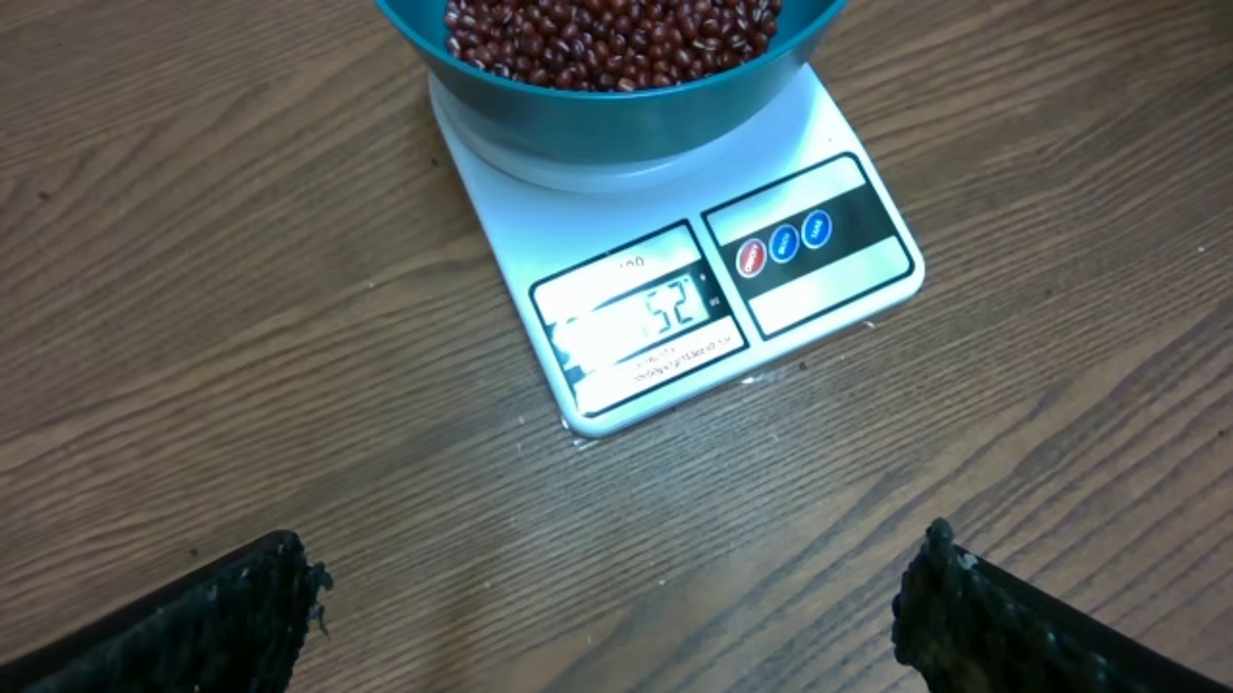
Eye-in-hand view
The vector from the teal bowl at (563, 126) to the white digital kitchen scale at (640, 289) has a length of 0.072 metres.
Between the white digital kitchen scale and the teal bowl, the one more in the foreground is the teal bowl.
